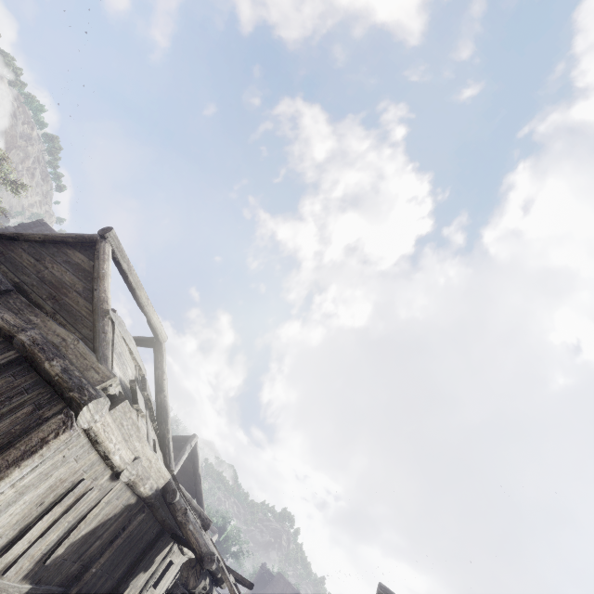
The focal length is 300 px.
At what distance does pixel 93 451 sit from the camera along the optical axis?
579 centimetres

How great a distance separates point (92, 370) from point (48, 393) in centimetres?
71

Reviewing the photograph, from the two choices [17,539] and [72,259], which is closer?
[17,539]

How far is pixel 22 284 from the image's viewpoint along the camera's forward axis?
7.57m

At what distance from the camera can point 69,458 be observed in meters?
5.36

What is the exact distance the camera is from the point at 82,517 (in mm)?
6262

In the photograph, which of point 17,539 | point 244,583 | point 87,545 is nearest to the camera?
point 17,539

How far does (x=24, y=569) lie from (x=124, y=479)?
1.90m

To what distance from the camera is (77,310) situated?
7012 millimetres

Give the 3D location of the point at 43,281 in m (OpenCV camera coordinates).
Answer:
(-6.55, -0.40, 7.67)

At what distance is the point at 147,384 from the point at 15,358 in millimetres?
2830

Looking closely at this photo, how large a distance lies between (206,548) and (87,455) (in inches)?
173

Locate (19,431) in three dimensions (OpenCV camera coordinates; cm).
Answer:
(-441, 213, 473)

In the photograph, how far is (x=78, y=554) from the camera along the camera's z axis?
6695 millimetres

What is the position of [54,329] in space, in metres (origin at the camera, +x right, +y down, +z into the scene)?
(-5.24, 0.71, 6.42)

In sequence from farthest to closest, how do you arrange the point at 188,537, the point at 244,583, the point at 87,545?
1. the point at 244,583
2. the point at 188,537
3. the point at 87,545

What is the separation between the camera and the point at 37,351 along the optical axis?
19.0ft

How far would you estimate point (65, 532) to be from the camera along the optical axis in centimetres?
601

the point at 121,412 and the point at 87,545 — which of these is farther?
the point at 87,545

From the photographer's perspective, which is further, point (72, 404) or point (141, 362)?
point (141, 362)

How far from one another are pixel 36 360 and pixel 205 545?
626 centimetres

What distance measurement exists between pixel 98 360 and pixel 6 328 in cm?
211

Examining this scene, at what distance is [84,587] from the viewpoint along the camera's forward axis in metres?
7.36
